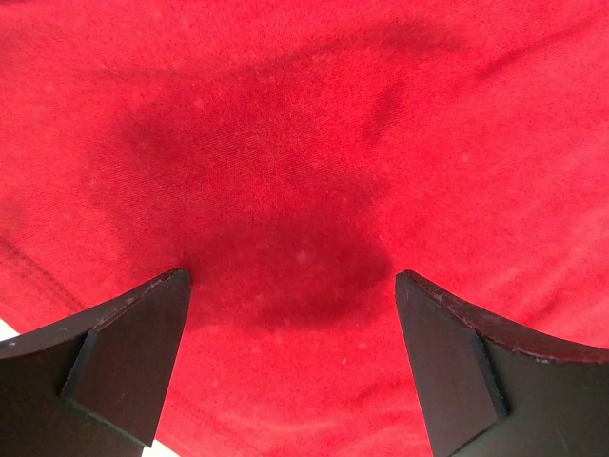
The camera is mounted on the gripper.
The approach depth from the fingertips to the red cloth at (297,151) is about 0.025 m.
